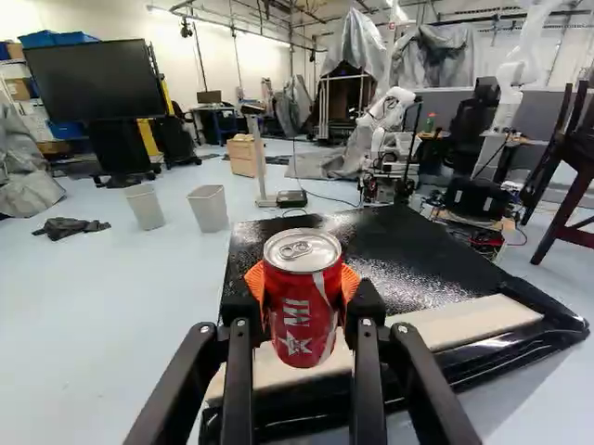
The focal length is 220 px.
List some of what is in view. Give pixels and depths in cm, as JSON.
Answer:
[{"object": "red drink can", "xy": [303, 310], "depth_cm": 14.7}, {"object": "dark cloth", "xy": [70, 229], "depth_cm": 215.8}, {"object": "pale strip", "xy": [465, 321], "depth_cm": 29.0}]

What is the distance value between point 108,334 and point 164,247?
0.88 meters

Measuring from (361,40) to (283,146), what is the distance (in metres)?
2.85

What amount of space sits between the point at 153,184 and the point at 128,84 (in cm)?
135.8

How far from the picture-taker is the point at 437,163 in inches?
105.70

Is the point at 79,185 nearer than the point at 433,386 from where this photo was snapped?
No

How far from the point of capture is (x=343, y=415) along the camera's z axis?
22.9 centimetres

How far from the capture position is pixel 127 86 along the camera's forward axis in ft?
9.18

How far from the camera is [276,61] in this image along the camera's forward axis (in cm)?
720.3

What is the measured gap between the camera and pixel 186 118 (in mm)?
6074

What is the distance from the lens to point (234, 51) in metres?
6.09

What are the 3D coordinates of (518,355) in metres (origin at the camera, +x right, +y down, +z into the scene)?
(0.268, 0.157, 0.271)

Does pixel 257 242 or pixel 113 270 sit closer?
pixel 257 242

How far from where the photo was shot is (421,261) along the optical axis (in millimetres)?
403

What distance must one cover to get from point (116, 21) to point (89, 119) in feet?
10.07

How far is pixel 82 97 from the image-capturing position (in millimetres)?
2763

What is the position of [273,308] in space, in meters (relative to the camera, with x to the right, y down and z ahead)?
(-0.023, 0.055, 0.159)

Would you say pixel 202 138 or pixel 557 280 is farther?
pixel 202 138
